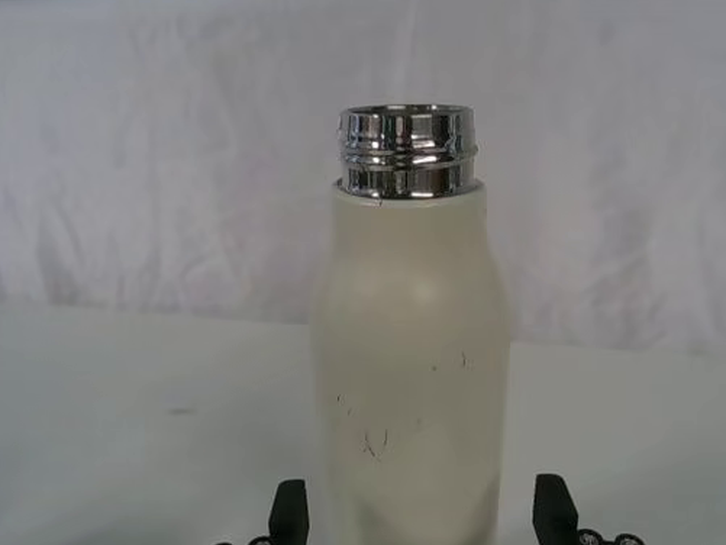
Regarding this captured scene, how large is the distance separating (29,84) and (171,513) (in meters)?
0.518

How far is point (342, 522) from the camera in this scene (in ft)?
0.643

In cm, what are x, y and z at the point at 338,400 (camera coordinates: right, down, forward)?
(-0.8, 4.1, 18.1)

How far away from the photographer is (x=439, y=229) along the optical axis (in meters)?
0.162

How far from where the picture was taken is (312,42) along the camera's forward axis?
536mm

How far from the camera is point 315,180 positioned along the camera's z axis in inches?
22.68

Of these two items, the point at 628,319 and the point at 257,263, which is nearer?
the point at 628,319

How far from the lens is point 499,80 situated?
1.656 feet

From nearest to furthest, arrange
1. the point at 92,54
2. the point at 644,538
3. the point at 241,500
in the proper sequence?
the point at 644,538
the point at 241,500
the point at 92,54

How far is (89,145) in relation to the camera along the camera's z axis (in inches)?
25.31

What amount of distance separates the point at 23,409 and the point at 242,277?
0.831 feet

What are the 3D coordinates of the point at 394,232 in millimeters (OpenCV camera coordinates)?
(9, -11, 163)

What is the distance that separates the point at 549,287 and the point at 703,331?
0.152 meters

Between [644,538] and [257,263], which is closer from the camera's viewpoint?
[644,538]

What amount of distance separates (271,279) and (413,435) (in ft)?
1.561

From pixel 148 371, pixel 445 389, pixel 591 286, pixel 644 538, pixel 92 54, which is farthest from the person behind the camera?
pixel 92 54

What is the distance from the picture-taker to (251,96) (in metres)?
0.569

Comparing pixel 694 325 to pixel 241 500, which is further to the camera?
pixel 694 325

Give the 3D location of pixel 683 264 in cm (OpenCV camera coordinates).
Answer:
(29.7, -0.8, 51.0)

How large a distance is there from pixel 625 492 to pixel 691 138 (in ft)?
1.044

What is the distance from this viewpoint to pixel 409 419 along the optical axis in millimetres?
169

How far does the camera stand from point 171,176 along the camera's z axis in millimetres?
625

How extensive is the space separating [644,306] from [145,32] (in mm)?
552
